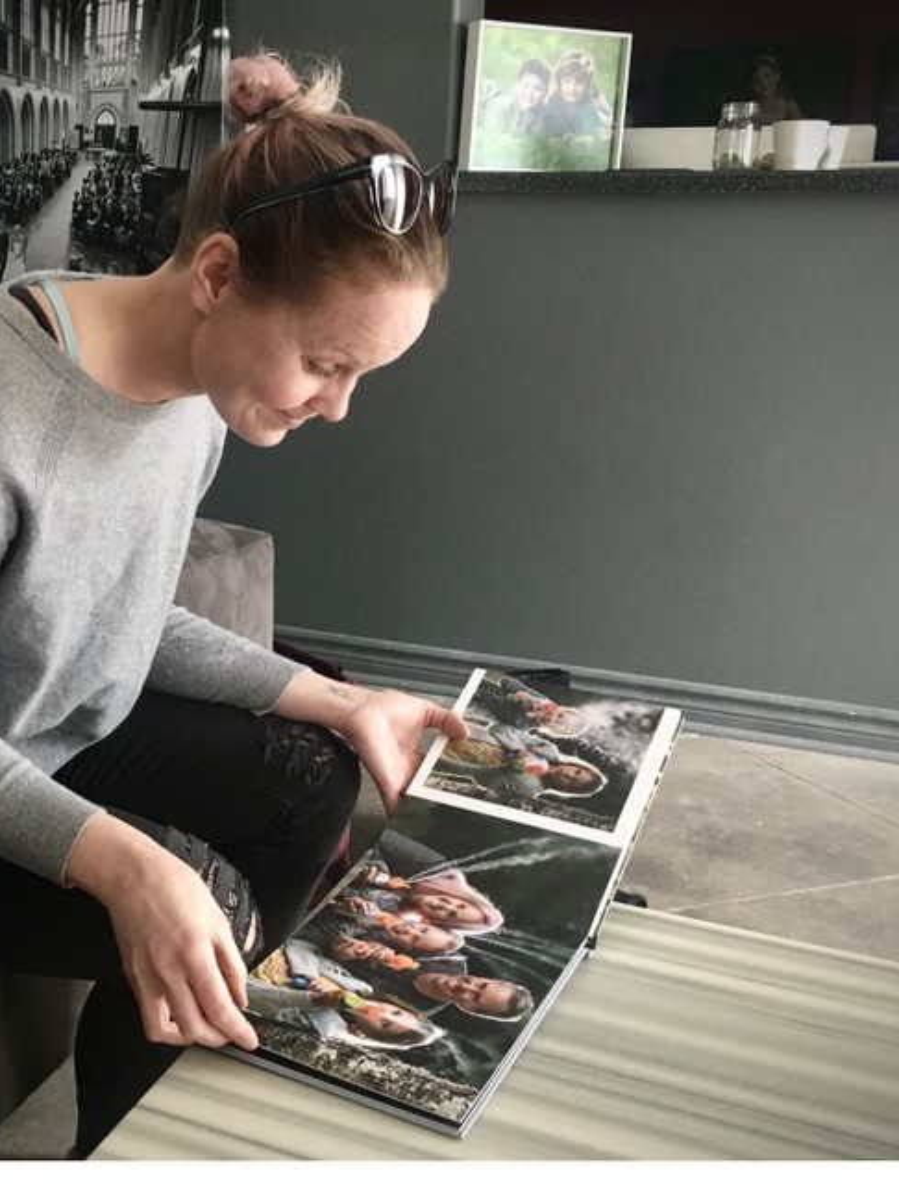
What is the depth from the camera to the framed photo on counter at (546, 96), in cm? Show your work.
Edge pixels: (462, 94), (628, 94)
True span parallel to the image plane ≈ 29.6 cm
Apparent span = 628 - 462 = 166 px
Focal length ≈ 1410 px
Depth = focal length * true span / apparent span = 1410 * 29.6 / 166 = 251.4 cm
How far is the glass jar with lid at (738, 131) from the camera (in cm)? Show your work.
Edge pixels: (740, 101), (733, 171)
True span parallel to the image plane ≈ 12.4 cm
Apparent span = sqrt((740 - 733)^2 + (171 - 101)^2) = 70 px
Depth = focal length * true span / apparent span = 1410 * 12.4 / 70 = 249.8 cm
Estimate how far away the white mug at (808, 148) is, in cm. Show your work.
Edge pixels: (772, 142), (843, 142)
True span parallel to the image plane ≈ 12.1 cm
Apparent span = 843 - 772 = 71 px
Depth = focal length * true span / apparent span = 1410 * 12.1 / 71 = 240.3 cm
